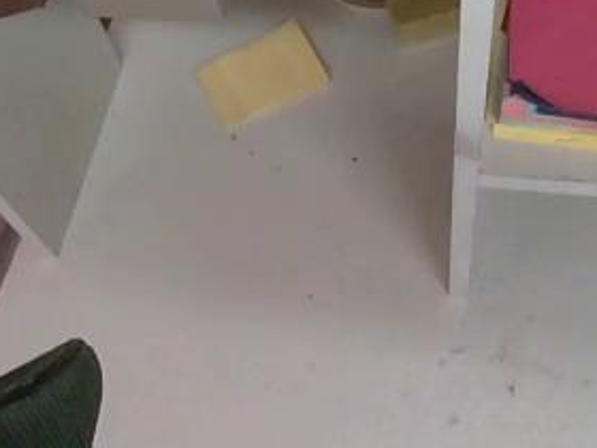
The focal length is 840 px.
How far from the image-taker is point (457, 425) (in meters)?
0.424

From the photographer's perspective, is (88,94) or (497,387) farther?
(88,94)

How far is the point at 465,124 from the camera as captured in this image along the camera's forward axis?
0.328 metres

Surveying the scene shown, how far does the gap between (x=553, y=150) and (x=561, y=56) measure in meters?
0.043

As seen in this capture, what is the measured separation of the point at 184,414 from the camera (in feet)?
1.476

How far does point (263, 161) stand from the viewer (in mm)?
523

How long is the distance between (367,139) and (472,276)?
112 mm

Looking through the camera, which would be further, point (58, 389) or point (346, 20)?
point (346, 20)

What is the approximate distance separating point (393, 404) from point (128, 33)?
32.0 cm

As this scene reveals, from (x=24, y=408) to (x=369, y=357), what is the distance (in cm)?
34.4

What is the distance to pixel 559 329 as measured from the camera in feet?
1.448

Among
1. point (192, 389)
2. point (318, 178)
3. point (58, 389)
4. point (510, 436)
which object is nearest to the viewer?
point (58, 389)

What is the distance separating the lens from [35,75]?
47.0 cm

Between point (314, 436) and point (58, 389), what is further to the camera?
point (314, 436)

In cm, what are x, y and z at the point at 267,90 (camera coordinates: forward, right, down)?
(54.5, -1.9, -8.5)

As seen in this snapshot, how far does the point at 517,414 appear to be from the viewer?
422 millimetres

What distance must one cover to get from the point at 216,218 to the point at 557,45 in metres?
0.230

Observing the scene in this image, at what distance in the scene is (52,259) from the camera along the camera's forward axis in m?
0.510

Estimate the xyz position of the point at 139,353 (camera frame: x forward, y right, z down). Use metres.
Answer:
(0.472, -0.088, 0.072)

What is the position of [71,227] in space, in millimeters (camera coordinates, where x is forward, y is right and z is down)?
(520, -137, 2)

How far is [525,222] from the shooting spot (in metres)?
0.476

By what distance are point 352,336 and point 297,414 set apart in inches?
2.07

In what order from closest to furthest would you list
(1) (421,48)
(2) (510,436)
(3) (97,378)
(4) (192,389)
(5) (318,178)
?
1. (3) (97,378)
2. (2) (510,436)
3. (4) (192,389)
4. (5) (318,178)
5. (1) (421,48)
